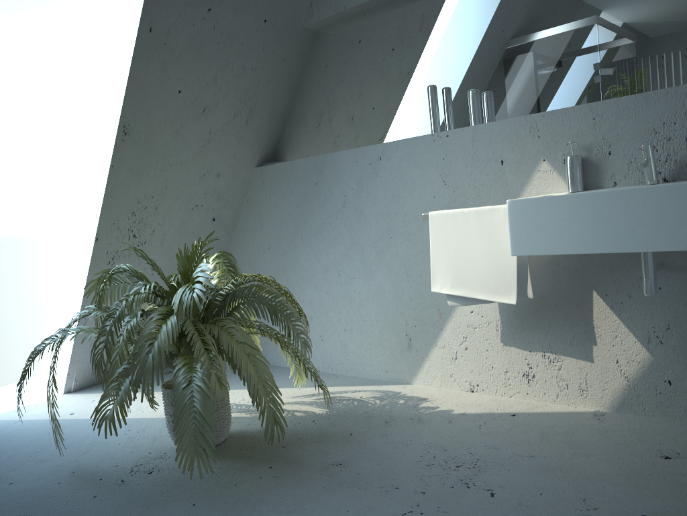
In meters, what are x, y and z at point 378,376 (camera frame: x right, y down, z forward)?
(0.19, 0.63, 3.17)

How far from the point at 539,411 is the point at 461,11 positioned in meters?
1.80

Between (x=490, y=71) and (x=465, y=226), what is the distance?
0.74 m

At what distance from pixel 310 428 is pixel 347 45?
196cm

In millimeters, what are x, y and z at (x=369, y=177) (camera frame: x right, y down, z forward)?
(132, -409, 3034)

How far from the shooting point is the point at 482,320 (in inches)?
107

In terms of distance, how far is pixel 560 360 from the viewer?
2.51m

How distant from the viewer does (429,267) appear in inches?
113

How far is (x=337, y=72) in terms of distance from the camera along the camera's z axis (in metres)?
3.23

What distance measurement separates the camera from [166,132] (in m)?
2.99

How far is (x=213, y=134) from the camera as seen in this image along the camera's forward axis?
10.5ft

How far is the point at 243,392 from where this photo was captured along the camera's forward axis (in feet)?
10.6

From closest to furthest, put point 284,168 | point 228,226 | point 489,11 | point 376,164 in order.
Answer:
point 489,11 → point 376,164 → point 284,168 → point 228,226

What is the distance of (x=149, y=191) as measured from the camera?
10.3 ft

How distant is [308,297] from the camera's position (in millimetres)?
3441

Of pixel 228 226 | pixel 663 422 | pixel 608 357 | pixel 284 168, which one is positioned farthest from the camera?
pixel 228 226

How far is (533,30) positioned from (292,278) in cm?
183

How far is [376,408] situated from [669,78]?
1.80 metres

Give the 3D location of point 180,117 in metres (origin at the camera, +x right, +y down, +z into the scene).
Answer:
(-0.82, -0.70, 2.99)

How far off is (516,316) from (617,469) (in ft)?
2.69

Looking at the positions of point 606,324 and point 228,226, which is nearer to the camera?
point 606,324

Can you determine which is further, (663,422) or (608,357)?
(608,357)

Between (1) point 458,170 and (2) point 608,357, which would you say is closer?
(2) point 608,357
